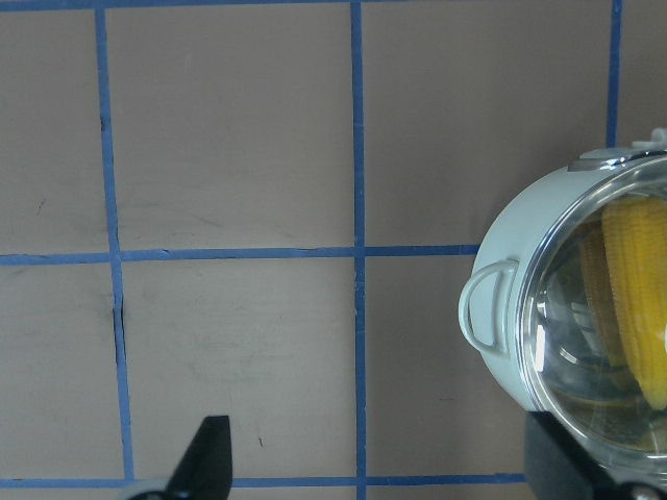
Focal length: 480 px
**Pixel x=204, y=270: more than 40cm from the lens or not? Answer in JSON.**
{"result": true}

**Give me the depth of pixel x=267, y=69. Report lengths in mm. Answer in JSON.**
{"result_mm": 455}

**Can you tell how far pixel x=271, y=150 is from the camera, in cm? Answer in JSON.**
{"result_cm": 46}

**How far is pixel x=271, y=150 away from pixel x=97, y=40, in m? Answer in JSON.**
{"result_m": 0.19}

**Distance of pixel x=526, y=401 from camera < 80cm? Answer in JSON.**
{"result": true}

